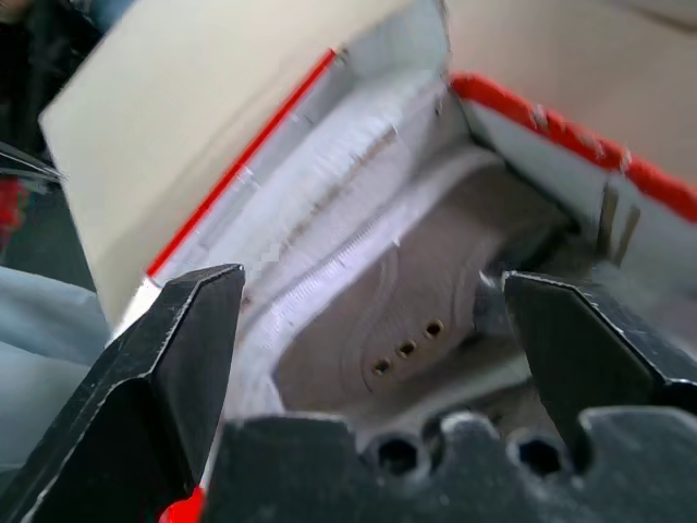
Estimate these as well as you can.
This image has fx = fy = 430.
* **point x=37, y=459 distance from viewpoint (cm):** 5.1
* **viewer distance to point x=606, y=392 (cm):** 6.7
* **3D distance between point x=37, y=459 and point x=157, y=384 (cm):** 1.5
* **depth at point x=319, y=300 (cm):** 17.1
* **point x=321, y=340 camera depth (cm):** 17.2
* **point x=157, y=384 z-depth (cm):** 5.8
